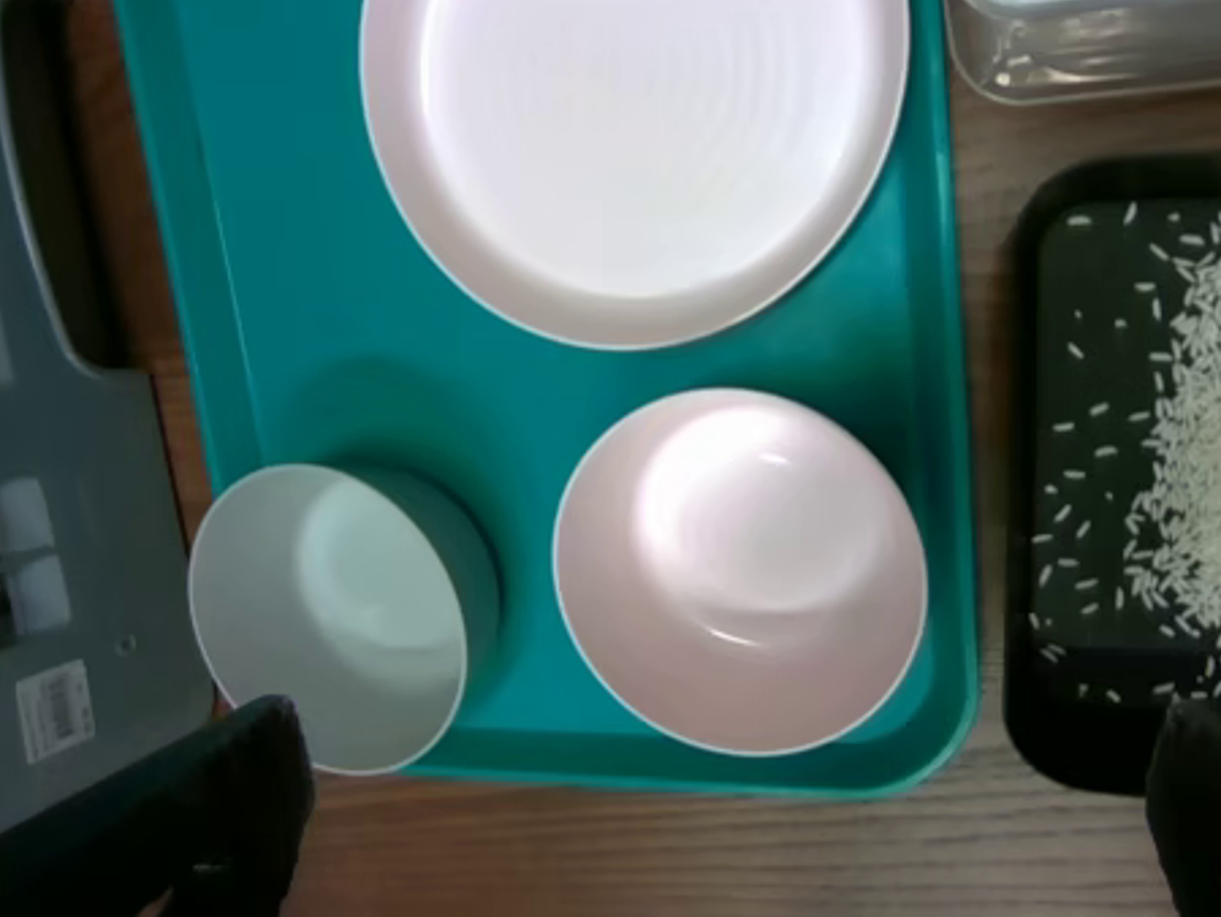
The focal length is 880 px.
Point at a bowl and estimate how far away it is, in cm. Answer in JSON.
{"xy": [736, 541], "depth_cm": 30.9}
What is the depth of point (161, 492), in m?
0.39
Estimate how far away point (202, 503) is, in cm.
38.9
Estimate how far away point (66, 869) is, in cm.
6.2
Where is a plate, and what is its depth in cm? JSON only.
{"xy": [633, 90], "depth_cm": 29.8}
